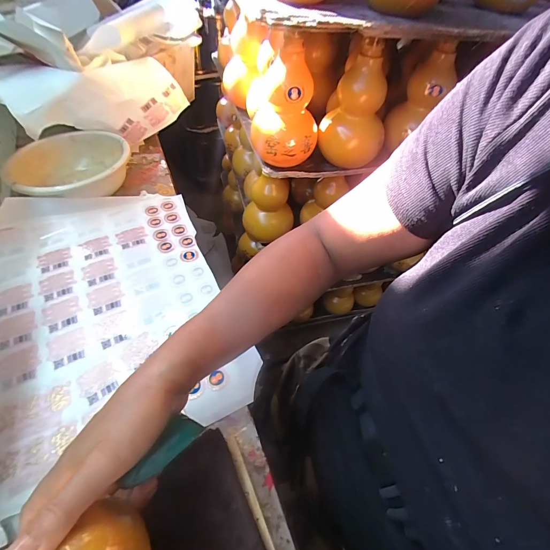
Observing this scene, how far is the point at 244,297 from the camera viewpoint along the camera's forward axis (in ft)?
0.925

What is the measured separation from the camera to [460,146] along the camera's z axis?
0.653 feet

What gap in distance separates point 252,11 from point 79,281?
1.524 ft

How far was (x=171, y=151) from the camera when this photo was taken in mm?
1348

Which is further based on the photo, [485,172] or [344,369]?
[344,369]

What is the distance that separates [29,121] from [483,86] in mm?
660

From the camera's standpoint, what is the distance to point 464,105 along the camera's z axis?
0.198 m

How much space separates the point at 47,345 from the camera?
14.64 inches

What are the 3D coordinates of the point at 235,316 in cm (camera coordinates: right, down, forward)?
(-3.5, 3.7, 27.3)

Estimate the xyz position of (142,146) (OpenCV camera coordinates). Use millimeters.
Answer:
(-285, -274, 658)

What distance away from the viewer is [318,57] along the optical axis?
0.550 metres

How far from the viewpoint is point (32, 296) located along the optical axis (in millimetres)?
406

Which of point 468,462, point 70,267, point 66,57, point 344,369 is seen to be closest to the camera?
point 468,462

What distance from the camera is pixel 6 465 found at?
0.303m

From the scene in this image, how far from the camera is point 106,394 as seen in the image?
1.130 ft

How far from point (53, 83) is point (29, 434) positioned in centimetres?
54.4

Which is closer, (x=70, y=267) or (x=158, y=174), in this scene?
(x=70, y=267)

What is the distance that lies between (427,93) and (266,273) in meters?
0.391

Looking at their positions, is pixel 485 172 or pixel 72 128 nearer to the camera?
pixel 485 172

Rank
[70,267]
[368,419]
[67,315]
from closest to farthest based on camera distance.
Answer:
[368,419] → [67,315] → [70,267]

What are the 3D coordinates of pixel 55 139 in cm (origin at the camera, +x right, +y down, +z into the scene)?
(-39.6, -24.4, 55.5)

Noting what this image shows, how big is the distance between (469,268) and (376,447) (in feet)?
0.643

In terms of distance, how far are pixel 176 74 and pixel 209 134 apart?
0.678m
